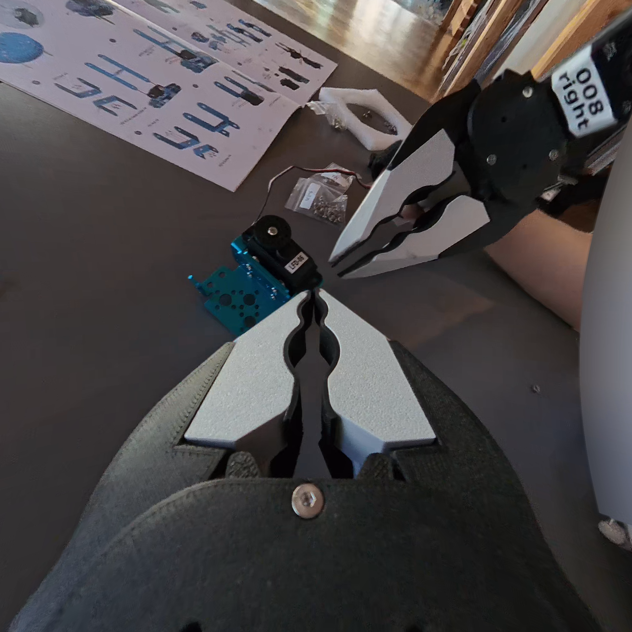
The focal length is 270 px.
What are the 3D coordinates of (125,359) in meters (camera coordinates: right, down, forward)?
(-0.104, 0.024, 0.145)

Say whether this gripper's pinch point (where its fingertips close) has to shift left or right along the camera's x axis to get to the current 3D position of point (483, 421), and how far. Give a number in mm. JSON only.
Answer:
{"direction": "right", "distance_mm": 128}

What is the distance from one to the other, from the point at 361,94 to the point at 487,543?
51.7 centimetres

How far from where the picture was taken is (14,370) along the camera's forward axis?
128 millimetres

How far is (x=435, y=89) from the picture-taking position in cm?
383.1

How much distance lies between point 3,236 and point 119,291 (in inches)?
2.77

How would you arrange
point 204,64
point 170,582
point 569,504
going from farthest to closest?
point 204,64 → point 569,504 → point 170,582

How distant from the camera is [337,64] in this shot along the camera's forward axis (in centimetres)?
46.5

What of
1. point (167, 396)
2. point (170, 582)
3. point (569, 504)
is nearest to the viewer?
point (170, 582)

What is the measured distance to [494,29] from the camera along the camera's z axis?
2.970 meters

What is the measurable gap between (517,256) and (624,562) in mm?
253

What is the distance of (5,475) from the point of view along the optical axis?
0.110 m

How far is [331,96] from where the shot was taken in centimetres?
36.1

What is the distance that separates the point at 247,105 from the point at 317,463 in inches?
13.80

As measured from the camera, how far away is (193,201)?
0.701ft

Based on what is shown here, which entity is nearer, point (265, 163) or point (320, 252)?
point (320, 252)

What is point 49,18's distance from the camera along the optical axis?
9.87 inches

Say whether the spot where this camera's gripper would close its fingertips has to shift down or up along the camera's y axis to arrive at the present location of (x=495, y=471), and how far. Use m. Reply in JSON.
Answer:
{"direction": "down", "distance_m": 0.048}

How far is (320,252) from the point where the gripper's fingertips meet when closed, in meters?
0.089

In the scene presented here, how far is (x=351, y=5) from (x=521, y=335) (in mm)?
6742

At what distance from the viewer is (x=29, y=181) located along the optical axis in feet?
0.579

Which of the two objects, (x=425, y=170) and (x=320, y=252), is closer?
(x=425, y=170)

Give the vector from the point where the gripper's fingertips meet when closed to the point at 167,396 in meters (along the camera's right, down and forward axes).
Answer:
(-0.042, 0.037, -0.077)

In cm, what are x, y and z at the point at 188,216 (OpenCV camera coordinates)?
(-9.9, -7.7, 20.5)

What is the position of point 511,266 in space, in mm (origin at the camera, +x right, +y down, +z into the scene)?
(215, -55, 293)

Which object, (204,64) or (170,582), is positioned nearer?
(170,582)

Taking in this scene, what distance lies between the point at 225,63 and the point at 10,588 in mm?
476
